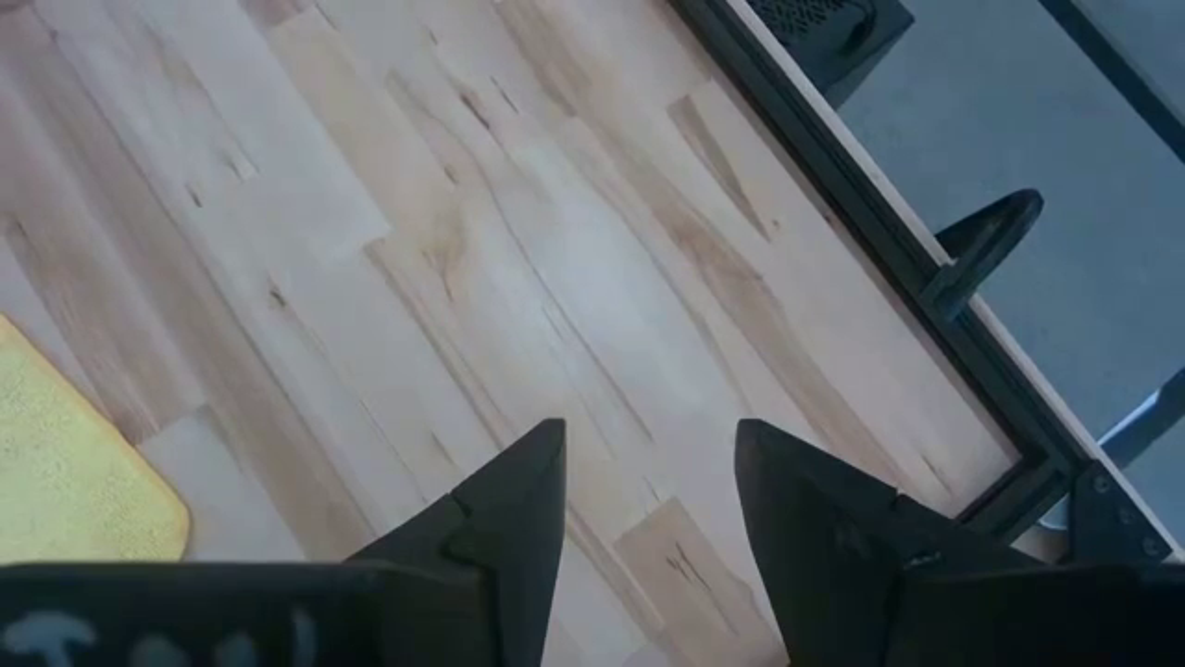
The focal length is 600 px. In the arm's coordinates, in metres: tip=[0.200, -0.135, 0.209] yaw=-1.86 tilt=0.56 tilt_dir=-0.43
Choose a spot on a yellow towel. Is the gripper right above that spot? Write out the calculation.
Yellow towel: pixel (93, 508)
Spot straight below the gripper: (576, 452)
Error right in the image ≈ -0.246 m
Error up in the image ≈ -0.030 m
Image right, in the arm's axes = (cos(yaw), sin(yaw)) = (cos(-1.86), sin(-1.86)) = (-0.285, -0.958)
Image up, in the arm's axes = (-sin(yaw), cos(yaw)) = (0.958, -0.285)
Move = error right × image right + error up × image up = -0.246 × (-0.285, -0.958) + (-0.030) × (0.958, -0.285) = (0.041, 0.244) m
Goal = tip + move = (0.200, -0.135) + (0.041, 0.244) = (0.241, 0.109) m
Distance to move = √(0.041² + 0.244²) = 0.247 m
Lined up (within 0.02 m)? 0.247 ≥ 0.02, so no
